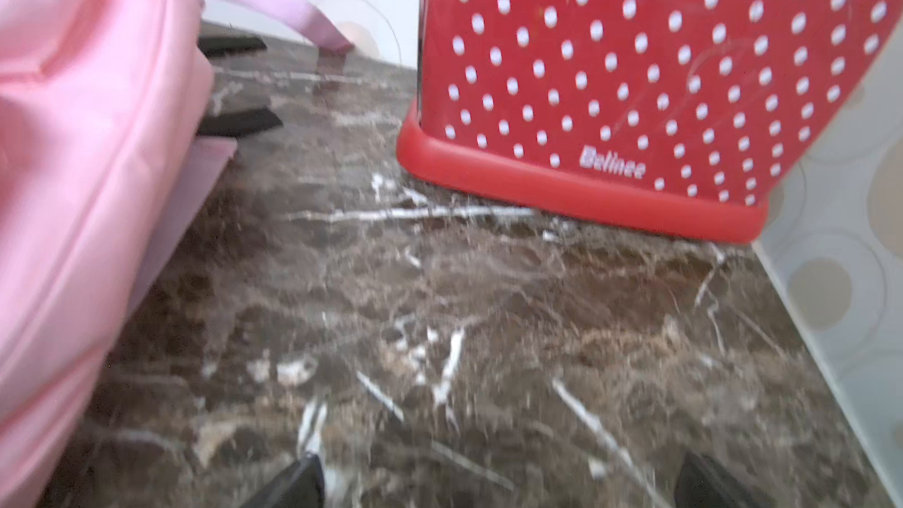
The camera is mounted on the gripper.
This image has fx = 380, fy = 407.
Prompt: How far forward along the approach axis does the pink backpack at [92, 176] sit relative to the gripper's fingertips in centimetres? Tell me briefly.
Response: Approximately 7 centimetres.

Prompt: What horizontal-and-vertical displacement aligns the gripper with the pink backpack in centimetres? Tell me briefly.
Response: Move the gripper 15 centimetres left and 5 centimetres up.

